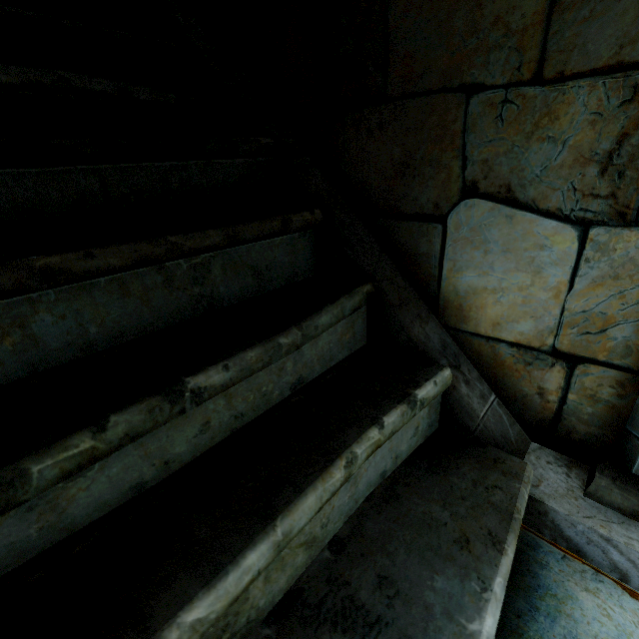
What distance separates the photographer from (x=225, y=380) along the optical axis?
860 mm

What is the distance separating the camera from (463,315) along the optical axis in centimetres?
139

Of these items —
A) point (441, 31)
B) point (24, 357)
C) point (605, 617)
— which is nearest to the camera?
point (24, 357)

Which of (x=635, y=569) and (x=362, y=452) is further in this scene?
(x=635, y=569)

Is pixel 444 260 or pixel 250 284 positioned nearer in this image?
pixel 250 284

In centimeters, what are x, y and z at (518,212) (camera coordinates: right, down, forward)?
(70, -38, 113)

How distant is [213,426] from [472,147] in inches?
50.5

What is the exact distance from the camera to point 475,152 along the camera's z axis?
3.79ft

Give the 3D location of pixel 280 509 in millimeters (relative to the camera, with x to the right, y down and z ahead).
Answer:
(-88, 426, 715)

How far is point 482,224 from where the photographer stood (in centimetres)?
122

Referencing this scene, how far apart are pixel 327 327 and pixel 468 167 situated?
0.79 metres

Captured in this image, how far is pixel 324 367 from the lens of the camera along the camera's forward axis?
121 centimetres

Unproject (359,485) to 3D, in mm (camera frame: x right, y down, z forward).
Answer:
(121, 496, 954)

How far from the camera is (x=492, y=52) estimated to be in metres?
1.03

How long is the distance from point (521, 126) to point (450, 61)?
0.35 m

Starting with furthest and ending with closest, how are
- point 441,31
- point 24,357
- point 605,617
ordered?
point 441,31, point 605,617, point 24,357

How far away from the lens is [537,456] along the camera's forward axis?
4.06 ft

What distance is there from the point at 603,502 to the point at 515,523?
0.39 meters

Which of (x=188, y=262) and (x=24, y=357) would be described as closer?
(x=24, y=357)

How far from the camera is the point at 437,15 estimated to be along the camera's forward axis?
3.60 ft

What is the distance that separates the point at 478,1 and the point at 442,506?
5.18 feet

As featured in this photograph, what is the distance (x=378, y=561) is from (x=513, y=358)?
92 centimetres

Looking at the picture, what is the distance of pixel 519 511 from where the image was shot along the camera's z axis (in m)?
0.95
